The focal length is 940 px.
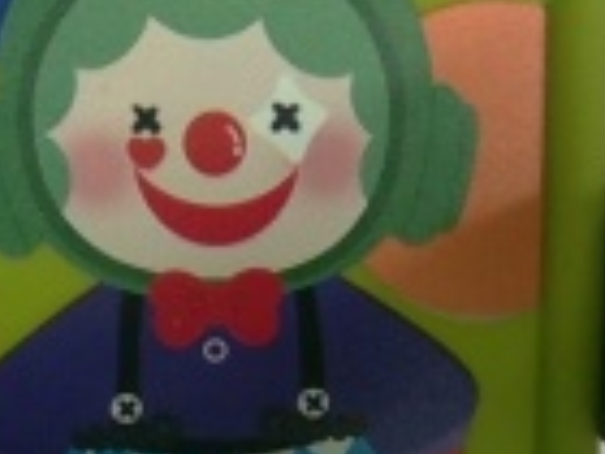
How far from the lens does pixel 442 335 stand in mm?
87

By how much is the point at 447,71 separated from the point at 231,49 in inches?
0.73

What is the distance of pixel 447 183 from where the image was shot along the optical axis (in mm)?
84

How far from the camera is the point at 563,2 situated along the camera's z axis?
8.3 cm

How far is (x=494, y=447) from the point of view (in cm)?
9.1

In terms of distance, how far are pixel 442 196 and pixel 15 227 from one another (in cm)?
3.7

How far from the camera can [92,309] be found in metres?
0.081

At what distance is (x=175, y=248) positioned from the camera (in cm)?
8.1

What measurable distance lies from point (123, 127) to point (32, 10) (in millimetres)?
12

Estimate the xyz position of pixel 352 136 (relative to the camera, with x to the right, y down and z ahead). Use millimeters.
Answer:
(4, -8, 81)

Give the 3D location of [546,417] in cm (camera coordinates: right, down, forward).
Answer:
(2.1, 1.7, 9.1)

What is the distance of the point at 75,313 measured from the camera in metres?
0.081

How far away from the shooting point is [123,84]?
0.077 metres

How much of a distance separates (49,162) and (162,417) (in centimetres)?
2.5

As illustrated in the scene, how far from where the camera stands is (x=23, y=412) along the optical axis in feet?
0.269

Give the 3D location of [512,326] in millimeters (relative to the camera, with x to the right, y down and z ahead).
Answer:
(18, 8, 88)
